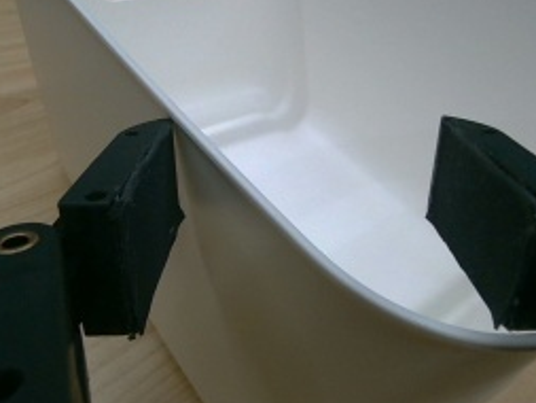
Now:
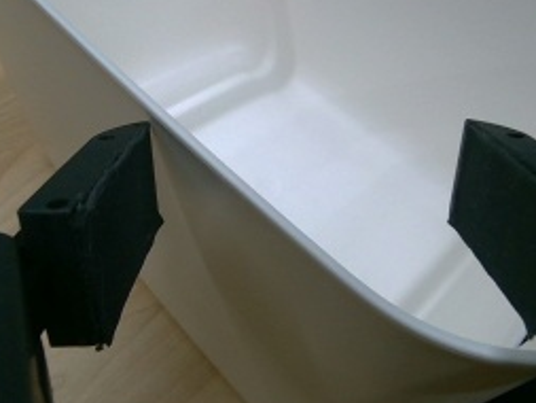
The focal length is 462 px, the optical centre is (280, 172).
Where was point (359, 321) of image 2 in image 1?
on the gripper
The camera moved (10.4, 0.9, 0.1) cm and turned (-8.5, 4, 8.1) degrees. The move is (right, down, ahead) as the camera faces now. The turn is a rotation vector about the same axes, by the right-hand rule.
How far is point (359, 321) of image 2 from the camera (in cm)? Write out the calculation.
Match in image 1: it moves with the camera, so can't triangulate
Estimated depth: about 7.9 cm
